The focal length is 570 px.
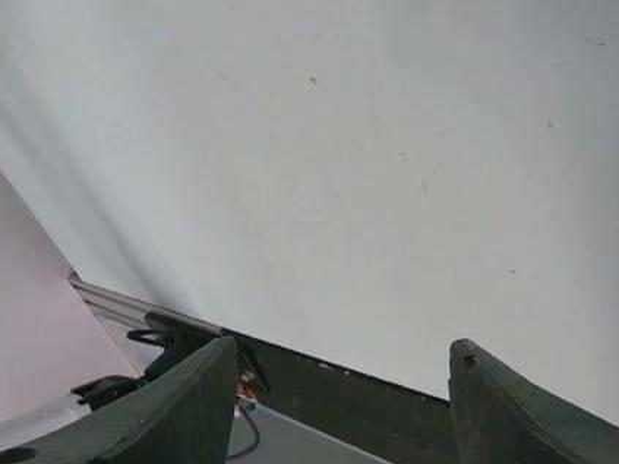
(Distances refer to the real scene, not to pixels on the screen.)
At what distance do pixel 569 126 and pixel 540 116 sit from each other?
0.50 inches

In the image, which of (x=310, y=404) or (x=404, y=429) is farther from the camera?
(x=310, y=404)

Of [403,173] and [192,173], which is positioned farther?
[192,173]

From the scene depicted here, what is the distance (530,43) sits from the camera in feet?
0.727

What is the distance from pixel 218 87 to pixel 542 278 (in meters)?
0.221

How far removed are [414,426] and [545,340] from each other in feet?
0.607

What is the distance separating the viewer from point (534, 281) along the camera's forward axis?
28.8cm

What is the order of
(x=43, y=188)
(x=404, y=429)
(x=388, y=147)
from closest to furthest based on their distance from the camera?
1. (x=388, y=147)
2. (x=404, y=429)
3. (x=43, y=188)

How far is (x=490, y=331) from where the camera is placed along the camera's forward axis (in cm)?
33.3

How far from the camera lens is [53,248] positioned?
84.3 cm

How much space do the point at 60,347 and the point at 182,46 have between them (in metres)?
0.647

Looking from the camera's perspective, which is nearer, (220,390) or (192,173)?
(220,390)

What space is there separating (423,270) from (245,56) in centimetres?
15.9

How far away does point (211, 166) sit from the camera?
421mm

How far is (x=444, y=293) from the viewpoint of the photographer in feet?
1.116

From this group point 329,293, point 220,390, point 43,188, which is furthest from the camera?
point 43,188

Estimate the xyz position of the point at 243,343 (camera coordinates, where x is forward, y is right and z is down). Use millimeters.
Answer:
(581, -67, 114)

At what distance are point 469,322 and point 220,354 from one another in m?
0.243

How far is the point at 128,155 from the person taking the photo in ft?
1.624

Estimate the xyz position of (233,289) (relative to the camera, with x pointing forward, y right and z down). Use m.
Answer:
(0.524, -0.069, 0.053)

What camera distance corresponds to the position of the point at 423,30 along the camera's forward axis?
0.815 feet

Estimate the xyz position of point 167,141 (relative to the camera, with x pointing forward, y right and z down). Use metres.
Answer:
(0.441, -0.105, -0.067)

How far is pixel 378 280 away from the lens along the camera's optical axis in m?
0.375
